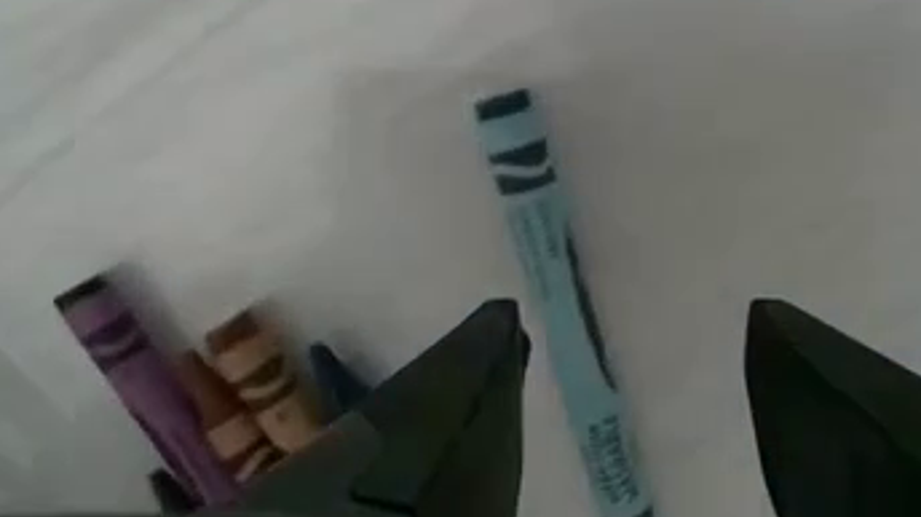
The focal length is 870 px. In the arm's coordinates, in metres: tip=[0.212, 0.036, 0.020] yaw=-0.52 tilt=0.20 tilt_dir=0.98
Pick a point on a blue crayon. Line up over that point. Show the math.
Blue crayon: at (574, 354)
Spot straight below the gripper: (615, 286)
Error right in the image ≈ -0.007 m
Error up in the image ≈ -0.011 m
Image right, in the arm's axes = (cos(yaw), sin(yaw)) = (cos(-0.52), sin(-0.52)) = (0.868, -0.497)
Image up, in the arm's axes = (-sin(yaw), cos(yaw)) = (0.497, 0.868)
Move = error right * image right + error up * image up = -0.007 * (0.868, -0.497) + (-0.011) * (0.497, 0.868) = (-0.012, -0.006) m
New position = tip + move = (0.212, 0.036) + (-0.012, -0.006) = (0.200, 0.030) m
Distance to move = sqrt((-0.012)^2 + (-0.006)^2) = 0.013 m
Already lined up (within 0.02 m)? 0.013 < 0.02, so yes
